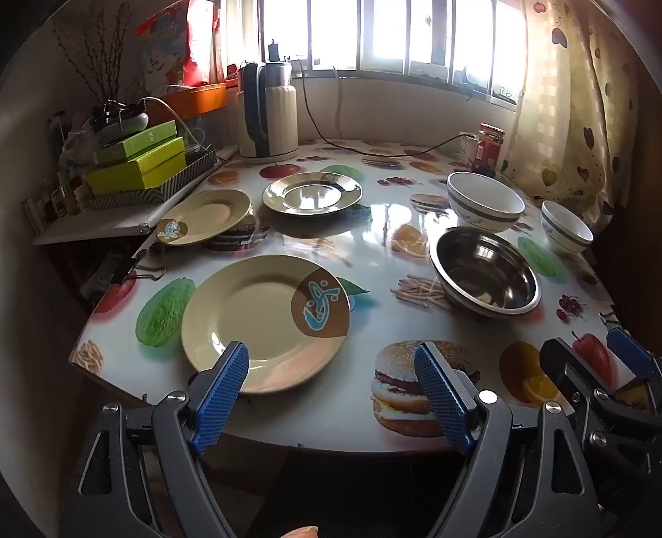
point 267,68 distance from viewpoint = 378 mm.
closer: the steel bowl at 486,272 or the red jar at 490,145 = The steel bowl.
the electric kettle at 269,111 distance from lens = 439 mm.
farther object (point 380,368 | point 411,189) = Point 411,189.
measured depth of point 433,106 = 584 mm.
point 237,233 observed depth = 315 mm.
depth at point 461,111 = 574 mm.
the steel bowl at 486,272 distance from the red jar at 490,145 = 403 mm.
